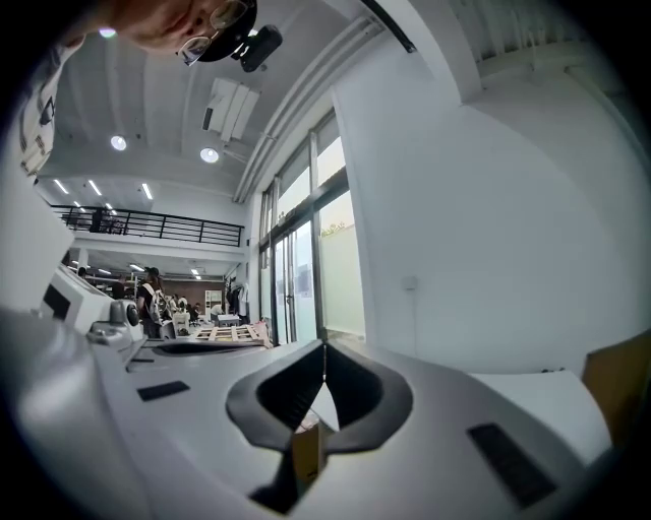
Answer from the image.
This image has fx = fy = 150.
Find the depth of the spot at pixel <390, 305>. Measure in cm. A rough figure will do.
98 cm
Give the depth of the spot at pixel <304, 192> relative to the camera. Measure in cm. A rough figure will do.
266 cm
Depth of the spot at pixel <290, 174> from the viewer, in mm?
3321 mm
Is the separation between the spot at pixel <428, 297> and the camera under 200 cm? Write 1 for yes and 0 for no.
1
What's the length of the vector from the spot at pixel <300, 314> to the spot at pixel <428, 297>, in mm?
1958 mm
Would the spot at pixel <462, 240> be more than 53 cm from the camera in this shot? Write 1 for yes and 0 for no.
1
